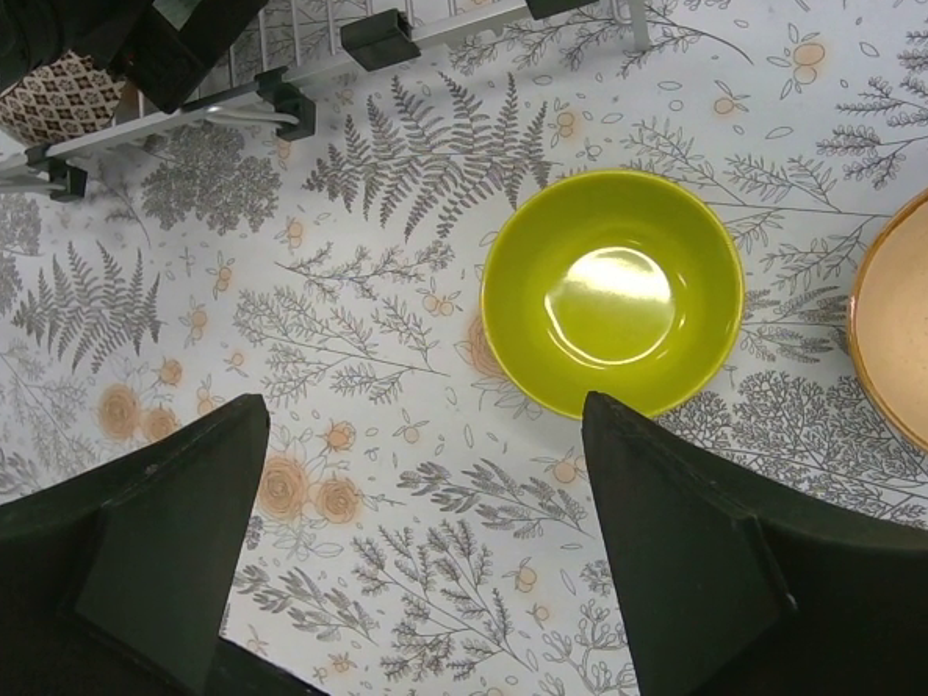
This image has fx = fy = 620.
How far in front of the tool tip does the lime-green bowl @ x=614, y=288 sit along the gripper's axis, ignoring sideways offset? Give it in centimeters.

13.3cm.

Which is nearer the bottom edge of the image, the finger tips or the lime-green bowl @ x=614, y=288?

The finger tips.

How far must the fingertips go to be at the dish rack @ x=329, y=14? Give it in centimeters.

32.8cm.

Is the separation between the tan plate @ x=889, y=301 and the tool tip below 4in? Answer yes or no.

No.

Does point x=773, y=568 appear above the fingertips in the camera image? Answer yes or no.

No.

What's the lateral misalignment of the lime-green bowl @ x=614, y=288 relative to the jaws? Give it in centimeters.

Right by 9.4cm.

